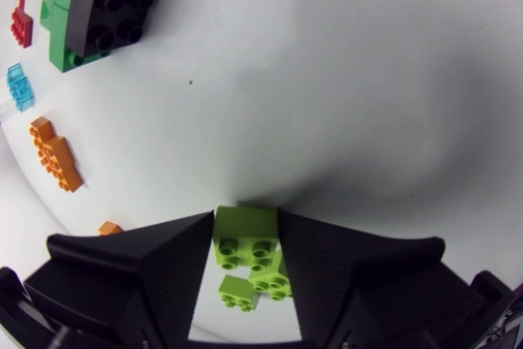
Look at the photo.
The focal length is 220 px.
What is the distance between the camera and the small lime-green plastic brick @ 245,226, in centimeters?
It's roughly 9.5 centimeters from the lens.
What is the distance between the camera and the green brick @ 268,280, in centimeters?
It's roughly 12.2 centimeters from the lens.
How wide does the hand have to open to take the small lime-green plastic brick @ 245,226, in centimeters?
Approximately 2.8 centimeters.
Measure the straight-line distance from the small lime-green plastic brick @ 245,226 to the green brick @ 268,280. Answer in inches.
About 2.2 inches apart.
